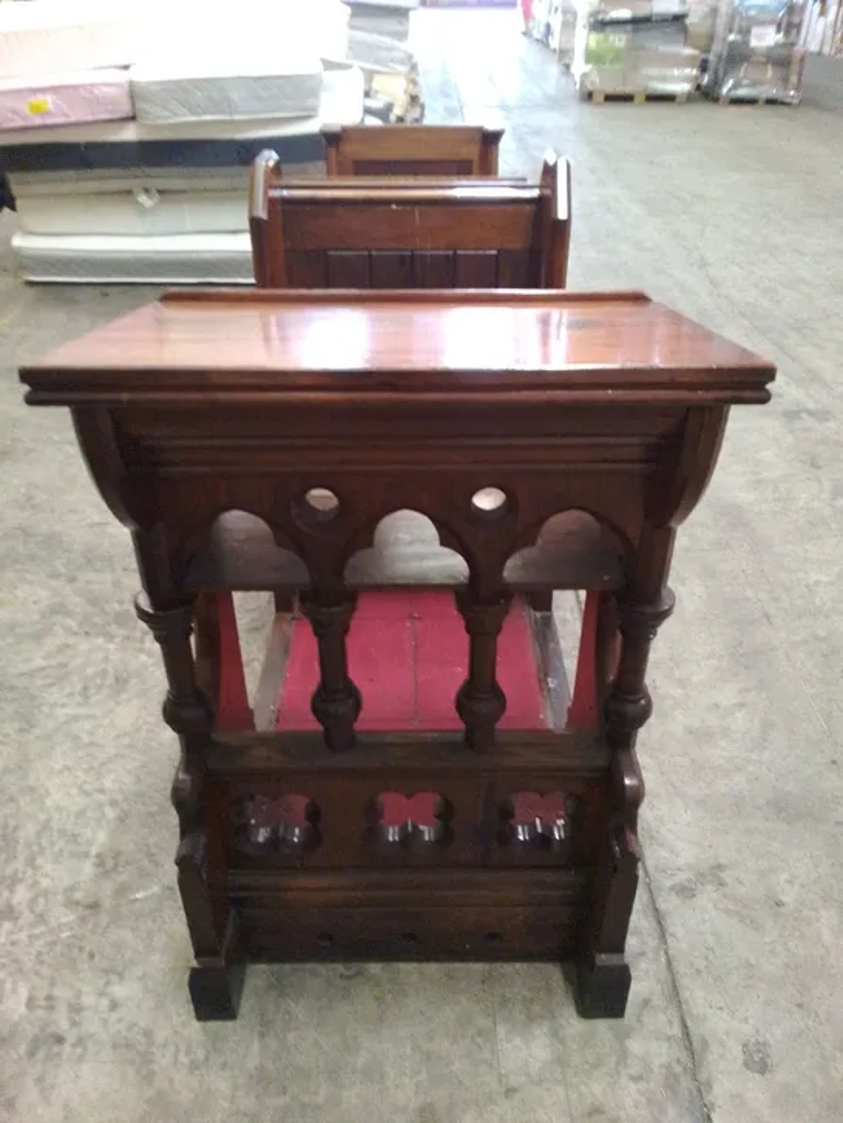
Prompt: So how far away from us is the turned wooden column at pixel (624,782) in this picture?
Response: about 180 cm

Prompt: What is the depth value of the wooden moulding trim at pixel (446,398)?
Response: about 151 cm

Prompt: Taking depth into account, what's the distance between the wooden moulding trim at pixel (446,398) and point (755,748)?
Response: about 119 cm

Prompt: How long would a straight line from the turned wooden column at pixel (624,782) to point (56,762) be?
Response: about 105 cm

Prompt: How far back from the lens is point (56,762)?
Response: about 242 cm

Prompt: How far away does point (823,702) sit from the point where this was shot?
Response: about 258 cm

